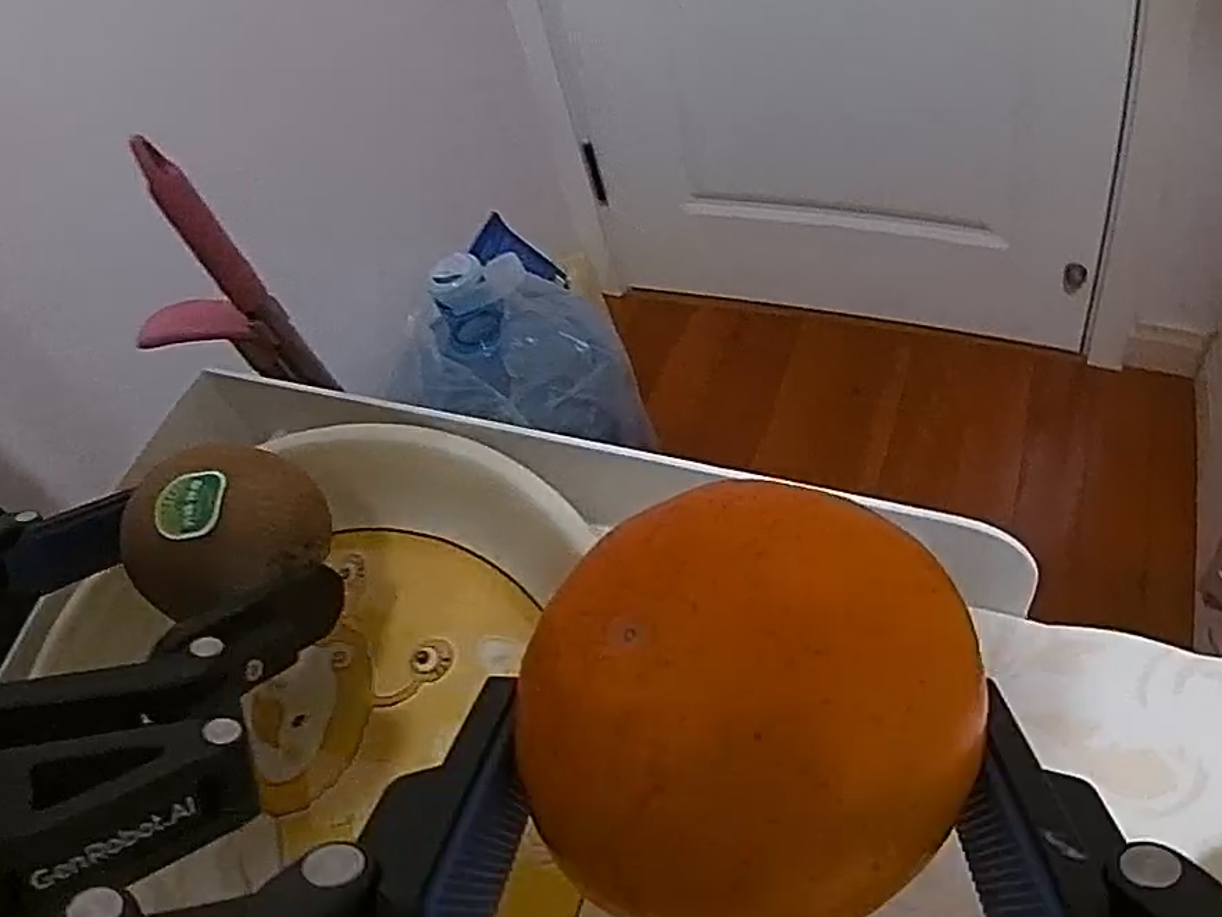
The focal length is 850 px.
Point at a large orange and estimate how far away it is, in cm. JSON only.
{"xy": [747, 717], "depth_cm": 8.2}
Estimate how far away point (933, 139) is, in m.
1.007
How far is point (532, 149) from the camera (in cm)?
114.5
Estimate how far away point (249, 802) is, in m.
0.124
